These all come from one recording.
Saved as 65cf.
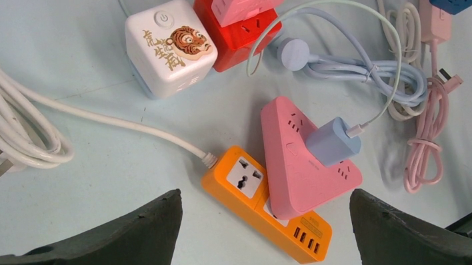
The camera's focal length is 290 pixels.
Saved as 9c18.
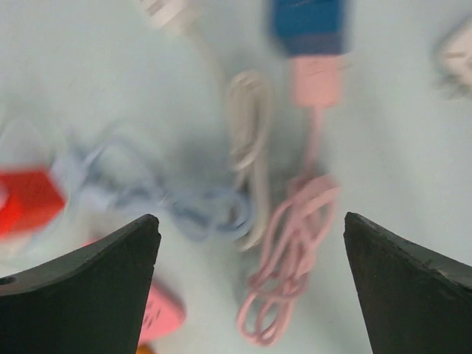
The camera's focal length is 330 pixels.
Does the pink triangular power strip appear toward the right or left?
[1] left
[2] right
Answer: [1] left
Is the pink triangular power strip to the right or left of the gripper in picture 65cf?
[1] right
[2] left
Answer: [1] right
